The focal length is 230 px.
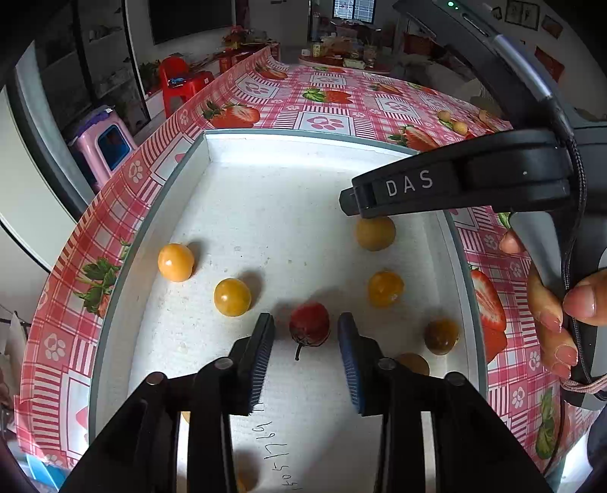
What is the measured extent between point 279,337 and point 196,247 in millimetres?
88

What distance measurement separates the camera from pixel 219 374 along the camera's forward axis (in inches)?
2.71

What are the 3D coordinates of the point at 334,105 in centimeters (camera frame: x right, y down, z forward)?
(4.4, -23.9, 30.6)

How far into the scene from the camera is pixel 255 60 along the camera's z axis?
348mm

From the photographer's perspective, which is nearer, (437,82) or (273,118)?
(273,118)

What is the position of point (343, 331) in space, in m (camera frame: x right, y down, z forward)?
(0.017, 0.034, 0.105)

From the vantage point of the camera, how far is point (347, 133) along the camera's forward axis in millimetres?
256

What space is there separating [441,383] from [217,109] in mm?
348

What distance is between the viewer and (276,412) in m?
0.104

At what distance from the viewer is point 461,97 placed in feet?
3.510

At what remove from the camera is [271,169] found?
0.664 ft

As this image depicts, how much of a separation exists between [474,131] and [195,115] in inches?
19.67

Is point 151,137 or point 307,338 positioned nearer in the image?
point 307,338

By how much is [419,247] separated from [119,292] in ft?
0.683

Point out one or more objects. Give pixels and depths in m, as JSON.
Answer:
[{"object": "small red stemmed fruit", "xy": [309, 324], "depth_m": 0.119}, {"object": "shallow white foam tray", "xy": [213, 152], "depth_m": 0.200}]

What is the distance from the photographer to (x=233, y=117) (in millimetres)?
262

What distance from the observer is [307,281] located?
14.6 centimetres

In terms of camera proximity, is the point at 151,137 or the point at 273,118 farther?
the point at 273,118
